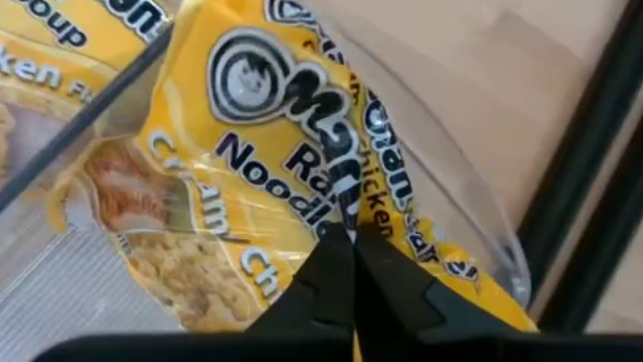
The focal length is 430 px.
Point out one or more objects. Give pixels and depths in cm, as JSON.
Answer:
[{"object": "yellow Maruchan noodle packet", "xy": [296, 189], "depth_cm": 11.8}]

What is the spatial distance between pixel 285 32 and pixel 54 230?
162mm

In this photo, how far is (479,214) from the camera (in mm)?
269

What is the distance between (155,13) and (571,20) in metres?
0.239

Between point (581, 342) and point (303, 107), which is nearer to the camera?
point (581, 342)

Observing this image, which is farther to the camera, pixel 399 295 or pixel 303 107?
pixel 303 107

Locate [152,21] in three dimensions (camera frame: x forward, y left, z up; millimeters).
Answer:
(162, 65, 61)

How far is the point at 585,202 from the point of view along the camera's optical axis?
0.282 meters

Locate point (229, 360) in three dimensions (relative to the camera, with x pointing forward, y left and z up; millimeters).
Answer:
(34, 7, -14)

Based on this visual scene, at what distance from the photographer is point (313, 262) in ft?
0.266

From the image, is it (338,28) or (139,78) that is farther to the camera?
(338,28)

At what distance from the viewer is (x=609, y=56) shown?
0.874 ft

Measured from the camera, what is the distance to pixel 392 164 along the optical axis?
0.109 meters

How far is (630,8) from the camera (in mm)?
264

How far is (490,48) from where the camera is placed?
24.6 cm

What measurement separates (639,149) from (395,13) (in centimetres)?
19.0

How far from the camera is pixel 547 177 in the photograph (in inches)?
10.86

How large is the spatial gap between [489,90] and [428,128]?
0.148 ft
